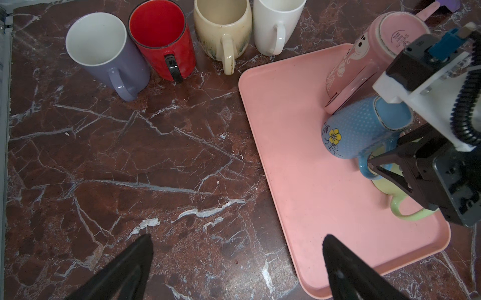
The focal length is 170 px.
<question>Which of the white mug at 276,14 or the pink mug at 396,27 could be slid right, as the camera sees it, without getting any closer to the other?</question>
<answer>the pink mug</answer>
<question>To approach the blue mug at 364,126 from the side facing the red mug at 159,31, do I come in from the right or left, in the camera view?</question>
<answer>left</answer>
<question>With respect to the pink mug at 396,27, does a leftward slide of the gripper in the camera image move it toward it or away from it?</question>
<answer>away from it</answer>
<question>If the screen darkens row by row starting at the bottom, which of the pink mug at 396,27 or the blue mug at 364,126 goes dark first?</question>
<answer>the blue mug</answer>
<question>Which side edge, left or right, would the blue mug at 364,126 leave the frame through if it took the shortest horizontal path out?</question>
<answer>right</answer>
